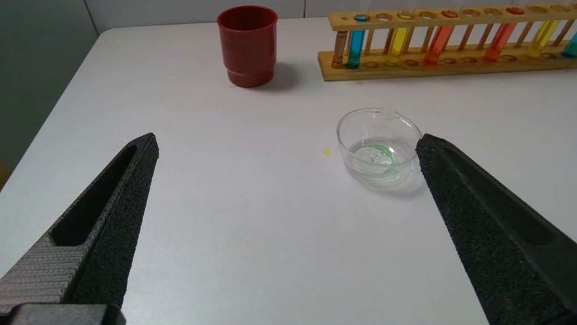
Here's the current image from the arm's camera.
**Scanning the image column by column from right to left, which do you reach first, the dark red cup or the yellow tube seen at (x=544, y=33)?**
the yellow tube

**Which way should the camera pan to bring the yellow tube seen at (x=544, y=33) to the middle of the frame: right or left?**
right

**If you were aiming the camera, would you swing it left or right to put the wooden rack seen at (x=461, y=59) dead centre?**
right

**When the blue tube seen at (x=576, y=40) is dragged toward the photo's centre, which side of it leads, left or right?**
left

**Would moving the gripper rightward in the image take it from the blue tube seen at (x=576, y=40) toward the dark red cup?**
no

